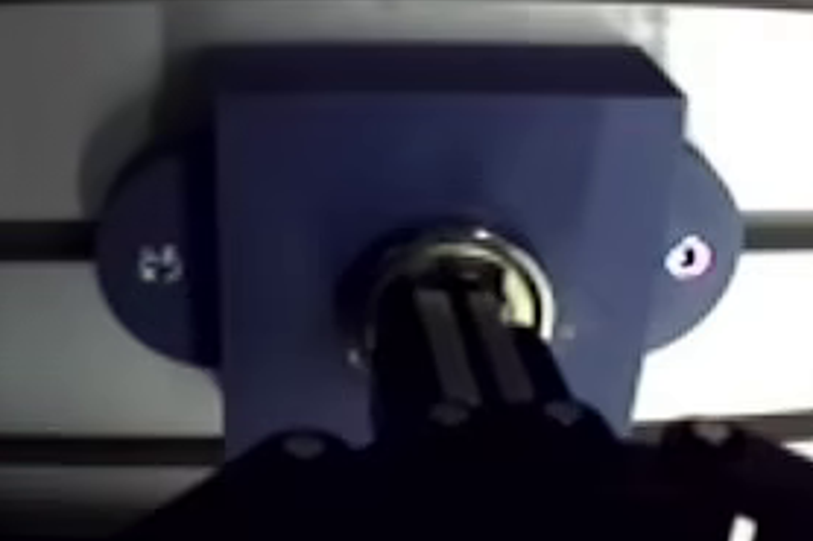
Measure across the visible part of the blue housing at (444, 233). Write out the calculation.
Physical size ≈ 11.7 cm
Edge pixels: (95, 262), (736, 209)
Size in pixels = √((736 − 95)² + (262 − 209)²) = 643 px
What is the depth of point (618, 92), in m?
0.17
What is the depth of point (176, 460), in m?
0.23
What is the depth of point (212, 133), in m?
0.19
